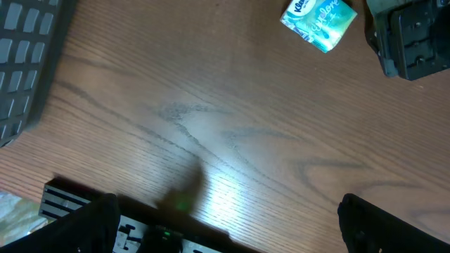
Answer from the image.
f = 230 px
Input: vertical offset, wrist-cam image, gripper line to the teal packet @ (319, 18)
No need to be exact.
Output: up by 0.07 metres
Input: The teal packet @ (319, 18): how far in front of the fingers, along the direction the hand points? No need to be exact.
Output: 0.23 metres
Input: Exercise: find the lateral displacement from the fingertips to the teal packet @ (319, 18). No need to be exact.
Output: right by 0.11 metres
